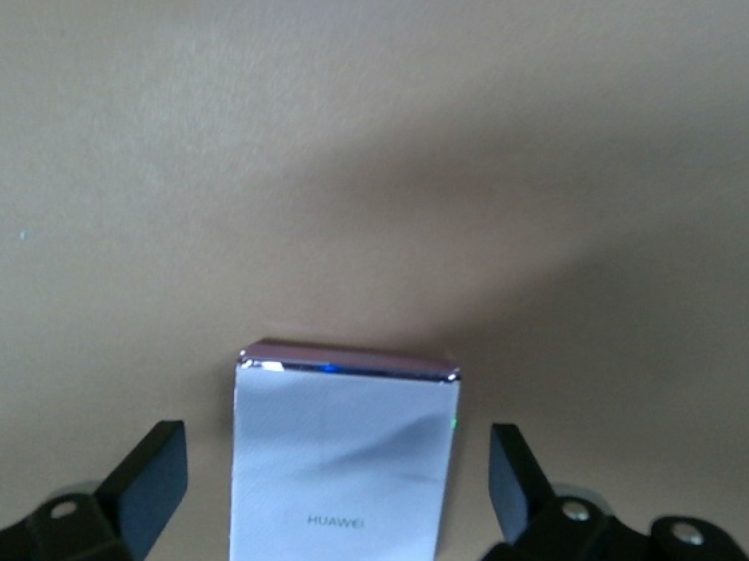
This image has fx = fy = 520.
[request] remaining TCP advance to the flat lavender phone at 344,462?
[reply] about 0.7cm
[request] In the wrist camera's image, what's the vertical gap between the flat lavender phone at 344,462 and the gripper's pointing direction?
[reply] down 1.2cm
